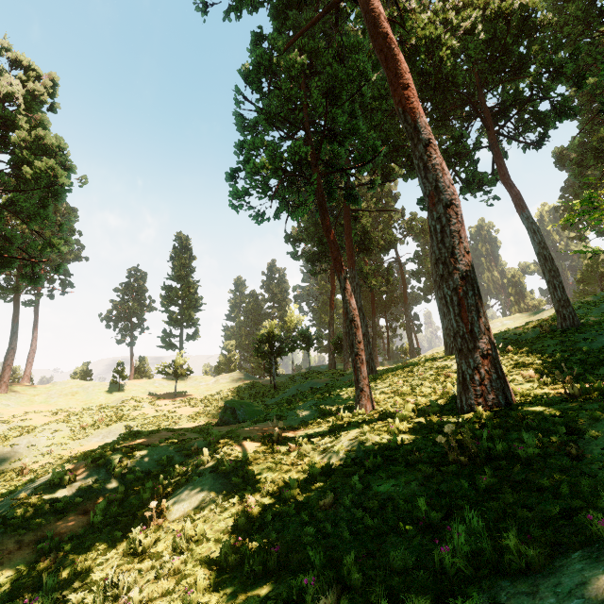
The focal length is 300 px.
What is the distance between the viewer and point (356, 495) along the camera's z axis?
6207 mm

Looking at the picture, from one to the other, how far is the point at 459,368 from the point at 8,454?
2689 centimetres

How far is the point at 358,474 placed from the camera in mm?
7070

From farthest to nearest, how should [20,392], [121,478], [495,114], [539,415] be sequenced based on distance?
1. [20,392]
2. [495,114]
3. [121,478]
4. [539,415]

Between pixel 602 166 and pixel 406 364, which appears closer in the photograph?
pixel 406 364

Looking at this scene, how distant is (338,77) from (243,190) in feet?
30.6

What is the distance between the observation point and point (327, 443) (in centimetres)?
973

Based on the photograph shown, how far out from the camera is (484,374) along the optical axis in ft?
28.7

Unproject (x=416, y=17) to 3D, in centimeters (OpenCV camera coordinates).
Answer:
(758, -1880, 1995)

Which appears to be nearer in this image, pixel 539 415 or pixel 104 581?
pixel 104 581

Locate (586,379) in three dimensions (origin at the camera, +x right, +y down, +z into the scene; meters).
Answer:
(8.94, 2.45, 9.48)

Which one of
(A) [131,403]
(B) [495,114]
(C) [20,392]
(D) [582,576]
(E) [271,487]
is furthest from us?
(C) [20,392]

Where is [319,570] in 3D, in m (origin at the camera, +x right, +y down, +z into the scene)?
(0.24, 3.76, 4.23)

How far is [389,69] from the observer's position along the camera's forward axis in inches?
462

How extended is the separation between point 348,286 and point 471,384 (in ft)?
19.7

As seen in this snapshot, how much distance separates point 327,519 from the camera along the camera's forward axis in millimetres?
5863

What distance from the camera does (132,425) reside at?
907 inches

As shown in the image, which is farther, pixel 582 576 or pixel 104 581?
pixel 104 581

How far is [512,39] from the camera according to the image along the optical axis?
20.5 m

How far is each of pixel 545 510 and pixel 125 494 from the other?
36.1 ft

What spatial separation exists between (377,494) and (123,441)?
12.3 metres

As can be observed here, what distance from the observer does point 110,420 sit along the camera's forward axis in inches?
947

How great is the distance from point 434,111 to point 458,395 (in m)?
22.3
